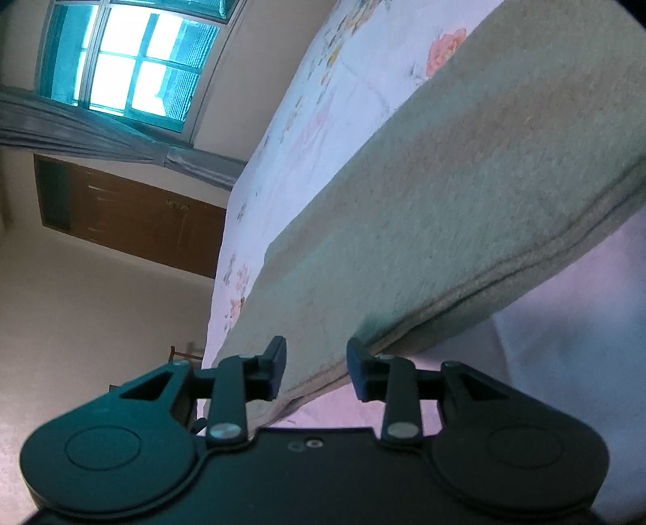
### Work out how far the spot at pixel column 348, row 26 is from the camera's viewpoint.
0.47 metres, roughly.

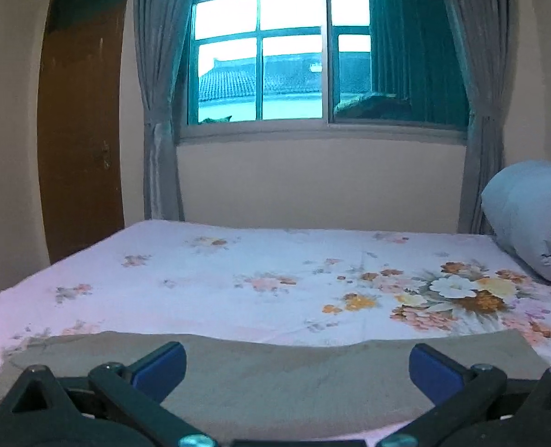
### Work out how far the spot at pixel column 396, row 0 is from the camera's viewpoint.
1.52 metres, roughly.

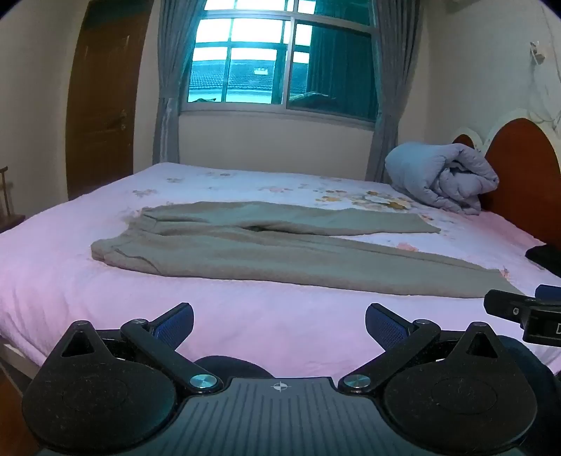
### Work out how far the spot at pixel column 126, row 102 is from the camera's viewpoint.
1.63 metres, roughly.

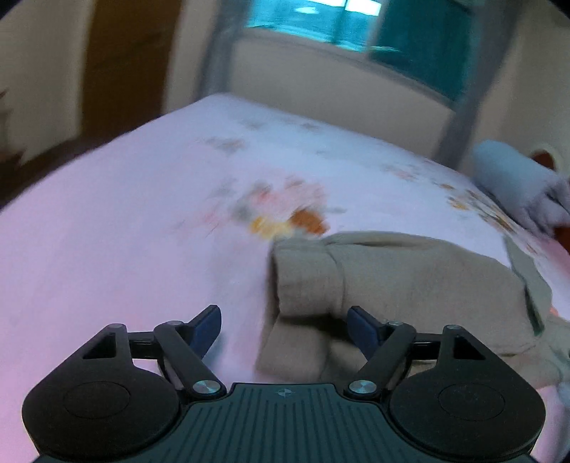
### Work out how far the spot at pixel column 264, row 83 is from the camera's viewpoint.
1.41 metres, roughly.

